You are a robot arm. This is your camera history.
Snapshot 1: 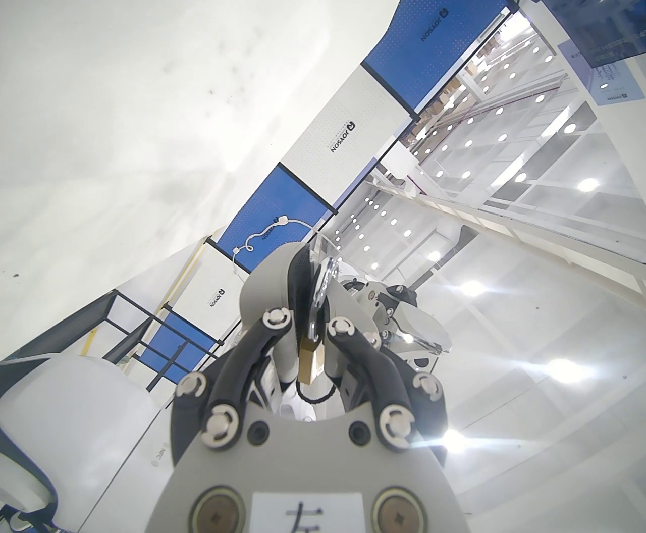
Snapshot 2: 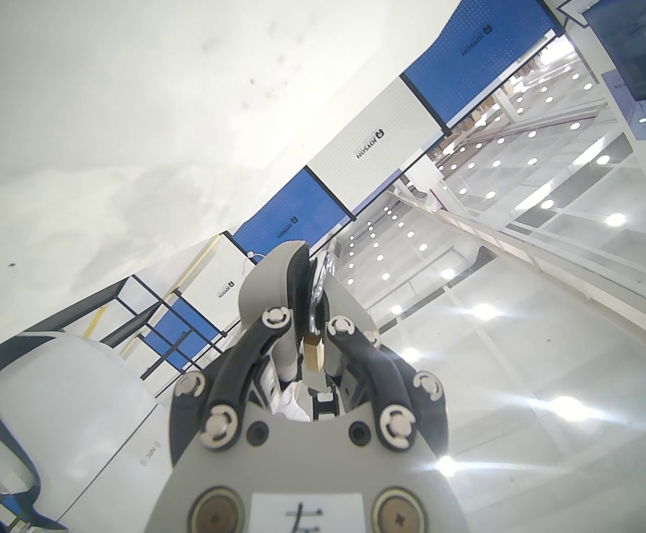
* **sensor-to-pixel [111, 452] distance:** 0.3 metres.
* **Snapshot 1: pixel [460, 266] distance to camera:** 7.9 metres.
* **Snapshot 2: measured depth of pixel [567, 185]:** 6.8 metres.
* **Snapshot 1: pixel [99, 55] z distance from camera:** 0.1 metres.
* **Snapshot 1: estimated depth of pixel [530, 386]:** 5.3 metres.
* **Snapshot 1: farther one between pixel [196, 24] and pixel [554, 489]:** Pixel [554, 489].
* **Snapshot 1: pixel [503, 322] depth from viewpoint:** 6.3 metres.
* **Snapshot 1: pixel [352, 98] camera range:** 2.8 metres.
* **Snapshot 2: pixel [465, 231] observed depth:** 8.8 metres.
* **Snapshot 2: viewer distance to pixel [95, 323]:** 2.6 metres.
